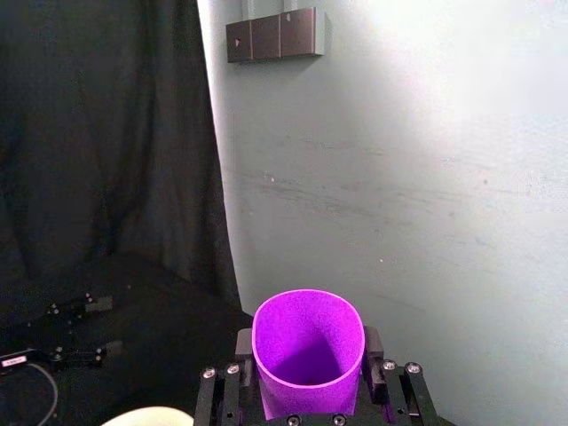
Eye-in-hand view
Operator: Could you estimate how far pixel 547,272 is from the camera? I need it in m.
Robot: 0.583 m
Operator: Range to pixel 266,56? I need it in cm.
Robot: 80.1 cm
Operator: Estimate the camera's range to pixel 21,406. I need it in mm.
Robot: 474 mm
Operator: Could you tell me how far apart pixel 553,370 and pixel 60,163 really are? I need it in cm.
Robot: 107.3 cm
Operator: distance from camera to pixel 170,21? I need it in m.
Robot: 0.855 m
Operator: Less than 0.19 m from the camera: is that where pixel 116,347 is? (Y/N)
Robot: N
